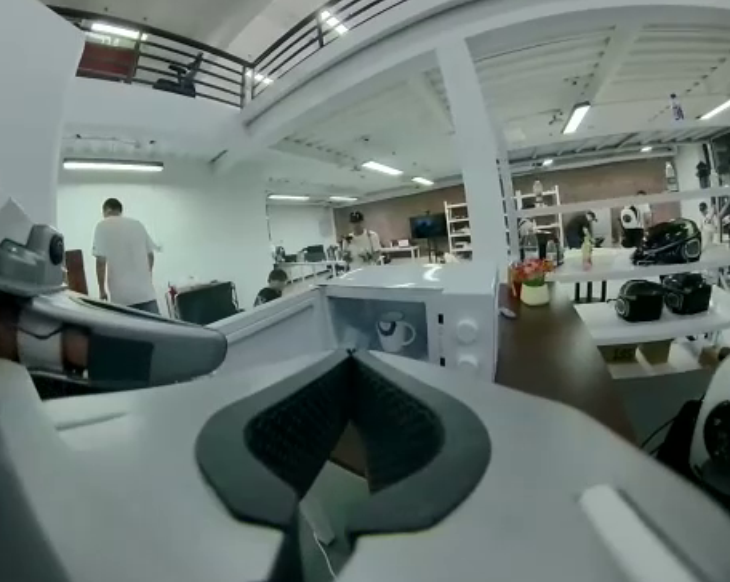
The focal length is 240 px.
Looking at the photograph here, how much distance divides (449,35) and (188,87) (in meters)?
2.84

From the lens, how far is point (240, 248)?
12.189 ft

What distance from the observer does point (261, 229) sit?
402.8cm

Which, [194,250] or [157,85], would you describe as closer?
[157,85]

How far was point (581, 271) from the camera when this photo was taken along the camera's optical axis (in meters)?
1.18

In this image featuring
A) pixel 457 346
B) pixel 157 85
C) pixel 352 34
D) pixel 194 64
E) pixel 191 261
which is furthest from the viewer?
pixel 191 261

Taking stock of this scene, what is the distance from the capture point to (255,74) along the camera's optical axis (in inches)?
85.34

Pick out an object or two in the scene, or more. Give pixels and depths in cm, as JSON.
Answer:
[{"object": "cup", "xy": [393, 331], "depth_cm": 61.9}]

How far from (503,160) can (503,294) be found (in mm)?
801

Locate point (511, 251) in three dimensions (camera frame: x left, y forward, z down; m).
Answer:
(-0.892, 1.337, -0.209)

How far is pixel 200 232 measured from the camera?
3.11 metres

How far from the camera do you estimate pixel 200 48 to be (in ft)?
5.40

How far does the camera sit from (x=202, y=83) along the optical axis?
187.6 centimetres

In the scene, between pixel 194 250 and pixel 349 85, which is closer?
pixel 349 85

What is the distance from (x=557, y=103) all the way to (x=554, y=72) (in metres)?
0.81

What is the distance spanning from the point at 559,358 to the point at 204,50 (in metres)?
4.12

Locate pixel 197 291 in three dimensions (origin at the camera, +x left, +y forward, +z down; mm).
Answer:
(2072, 2675, 82)

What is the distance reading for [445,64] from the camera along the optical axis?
1.07 metres
